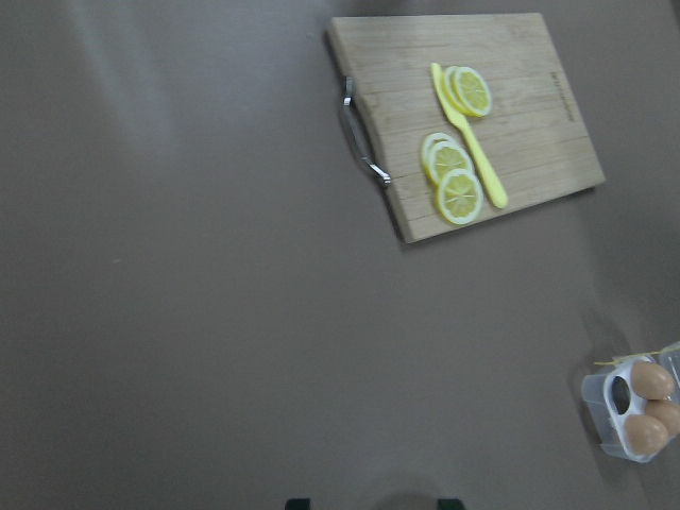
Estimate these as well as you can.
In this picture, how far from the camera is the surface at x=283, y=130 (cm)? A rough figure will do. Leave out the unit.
46
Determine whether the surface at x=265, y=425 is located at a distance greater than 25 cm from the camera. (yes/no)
yes
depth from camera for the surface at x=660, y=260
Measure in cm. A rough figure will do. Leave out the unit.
69
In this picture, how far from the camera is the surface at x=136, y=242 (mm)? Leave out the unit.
385
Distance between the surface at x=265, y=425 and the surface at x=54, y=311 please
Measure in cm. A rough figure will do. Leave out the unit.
18
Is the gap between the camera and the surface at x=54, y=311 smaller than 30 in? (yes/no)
yes
